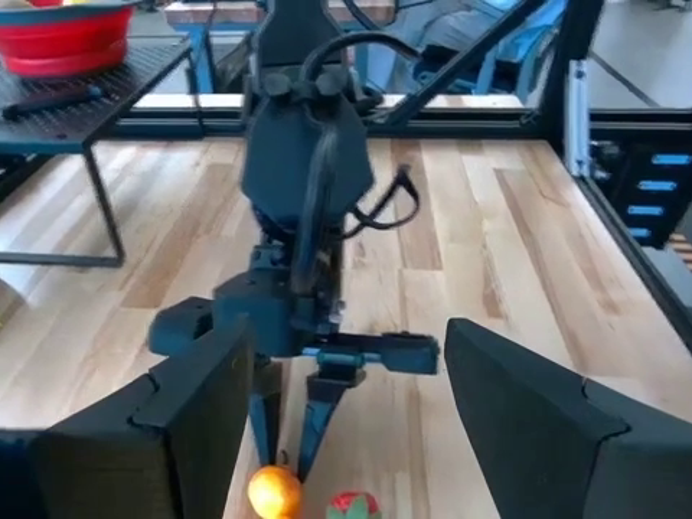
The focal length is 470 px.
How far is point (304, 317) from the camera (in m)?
0.228
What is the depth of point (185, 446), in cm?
6.5
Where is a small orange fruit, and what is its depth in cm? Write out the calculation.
Pixel: (274, 489)
Endpoints: (248, 492), (300, 492)
Size in pixels = 300 - 248 = 52 px
Physical size: about 2.9 cm
Distance from the camera = focal length * physical size / size in pixels = 470 * 2.9 / 52 = 26.2 cm
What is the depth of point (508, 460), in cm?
7.9
